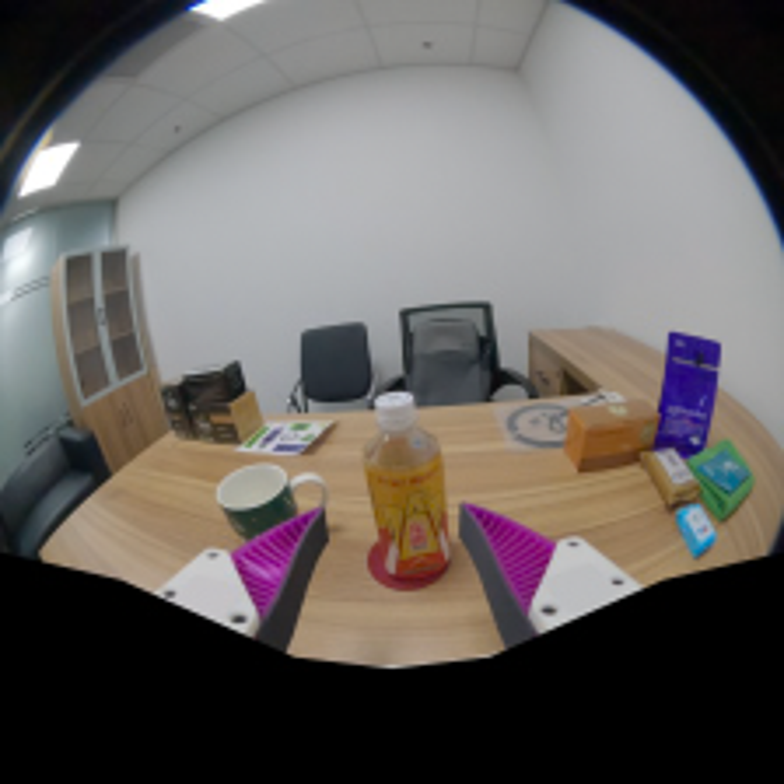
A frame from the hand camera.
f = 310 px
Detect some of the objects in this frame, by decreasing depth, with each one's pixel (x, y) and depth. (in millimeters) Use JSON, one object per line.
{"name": "black office chair", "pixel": [337, 362], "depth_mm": 1503}
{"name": "black office chair", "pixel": [449, 351], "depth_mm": 1197}
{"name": "black box", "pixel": [218, 383], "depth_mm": 559}
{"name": "orange cardboard box", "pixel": [603, 435], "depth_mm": 351}
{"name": "green mug", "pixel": [257, 498], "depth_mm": 340}
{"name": "red round coaster", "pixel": [376, 558], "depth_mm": 300}
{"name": "plastic drink bottle", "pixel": [404, 467], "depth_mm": 219}

